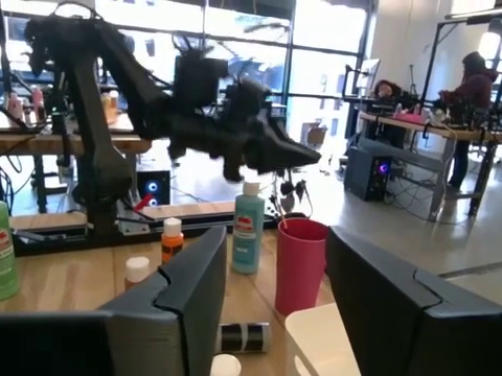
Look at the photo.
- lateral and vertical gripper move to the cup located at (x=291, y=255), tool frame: right 4.3 cm / down 19.4 cm
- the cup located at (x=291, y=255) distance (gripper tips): 35.9 cm
